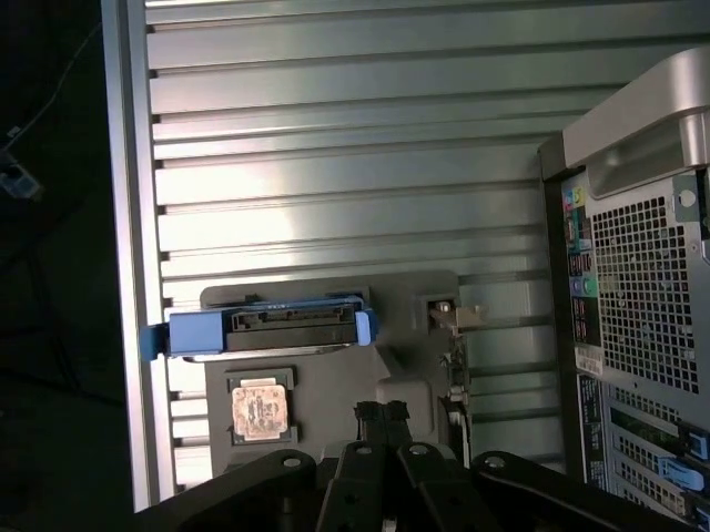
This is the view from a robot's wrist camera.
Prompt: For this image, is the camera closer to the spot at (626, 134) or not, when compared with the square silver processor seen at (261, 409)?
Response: Yes.

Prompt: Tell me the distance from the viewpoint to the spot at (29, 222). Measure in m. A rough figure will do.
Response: 1.19m.

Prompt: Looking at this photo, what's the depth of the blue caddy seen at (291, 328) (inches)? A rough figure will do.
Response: 9in.

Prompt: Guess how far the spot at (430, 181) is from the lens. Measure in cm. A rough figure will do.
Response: 38cm.

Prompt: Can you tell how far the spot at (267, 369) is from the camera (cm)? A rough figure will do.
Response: 35cm.

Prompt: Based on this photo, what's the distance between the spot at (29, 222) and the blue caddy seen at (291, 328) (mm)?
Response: 1315mm.

